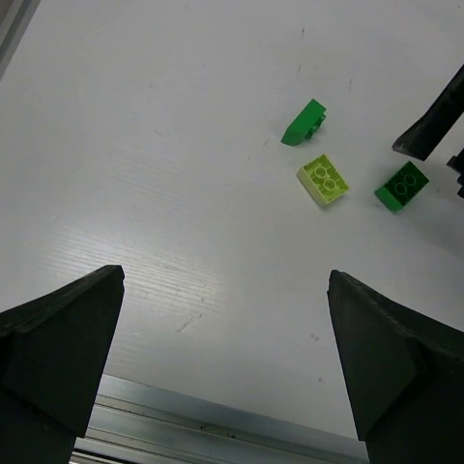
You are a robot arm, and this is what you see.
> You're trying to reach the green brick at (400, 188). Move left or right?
Going by the photo, right.
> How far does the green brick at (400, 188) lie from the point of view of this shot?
Around 408 mm.
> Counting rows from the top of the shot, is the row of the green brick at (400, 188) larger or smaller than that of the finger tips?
The row number is smaller for the green brick at (400, 188).
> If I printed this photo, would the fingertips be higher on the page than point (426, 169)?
No.
